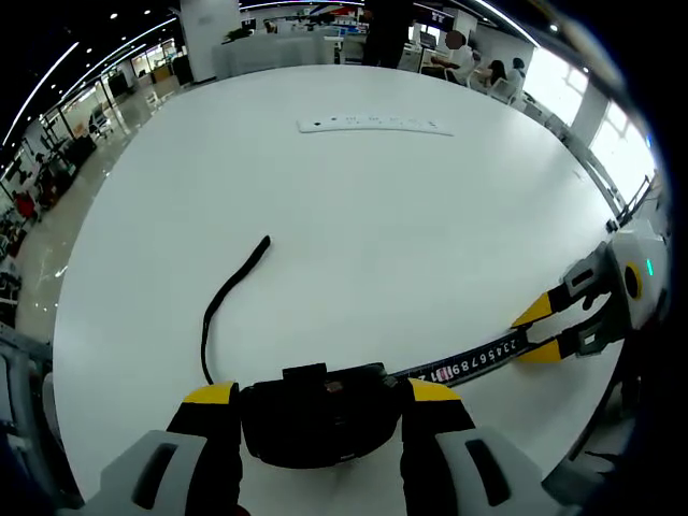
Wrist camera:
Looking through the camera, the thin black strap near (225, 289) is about 7.5 in away.
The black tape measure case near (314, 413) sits 3.0 in from the camera.
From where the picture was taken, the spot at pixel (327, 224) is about 9.0 in away.
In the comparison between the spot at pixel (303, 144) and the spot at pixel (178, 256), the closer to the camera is the spot at pixel (178, 256).
